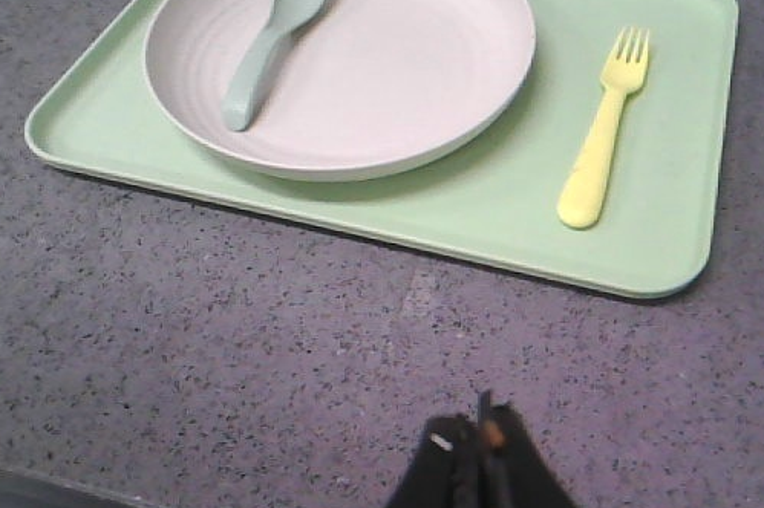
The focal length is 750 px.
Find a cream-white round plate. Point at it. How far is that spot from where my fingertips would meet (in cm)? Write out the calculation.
Where the fingertips would meet: pixel (480, 471), depth ≈ 11.7 cm
Cream-white round plate: pixel (415, 54), depth ≈ 46.7 cm
Ahead = object depth - fingertip depth = 46.7 - 11.7 = 35.0 cm
Right of the fingertips ≈ -3.1 cm
Down from the fingertips ≈ -16.2 cm
Total distance = √(ahead² + right² + down²) = √(35.0² + (-3.1)² + (-16.2)²) = 38.7 cm
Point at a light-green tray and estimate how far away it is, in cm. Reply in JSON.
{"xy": [476, 205], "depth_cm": 39.6}
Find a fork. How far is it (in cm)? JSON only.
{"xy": [623, 72], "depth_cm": 45.0}
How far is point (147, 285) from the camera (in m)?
0.37
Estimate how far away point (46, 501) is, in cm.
32.8
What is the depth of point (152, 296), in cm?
36.4
